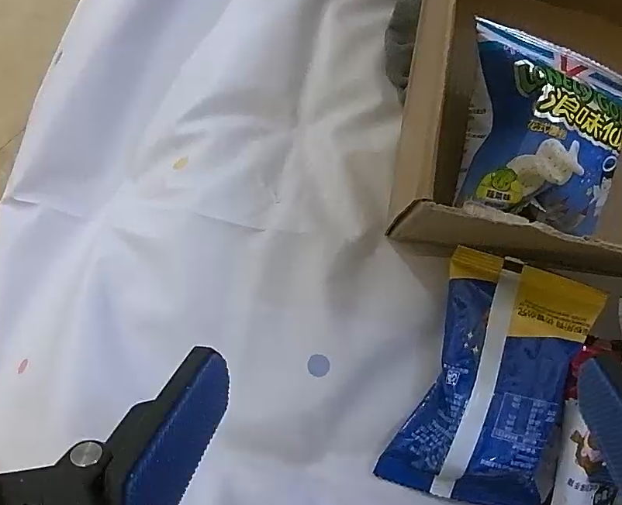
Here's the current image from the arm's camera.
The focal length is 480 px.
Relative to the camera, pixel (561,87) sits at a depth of 189 mm.
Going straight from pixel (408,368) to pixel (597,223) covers 138 mm.
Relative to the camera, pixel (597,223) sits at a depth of 236 mm.
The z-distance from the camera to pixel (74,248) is 246 mm.
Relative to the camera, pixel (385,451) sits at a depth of 200 mm.
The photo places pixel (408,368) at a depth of 216 mm.
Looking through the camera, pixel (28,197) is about 252 mm away.
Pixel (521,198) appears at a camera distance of 201 mm.
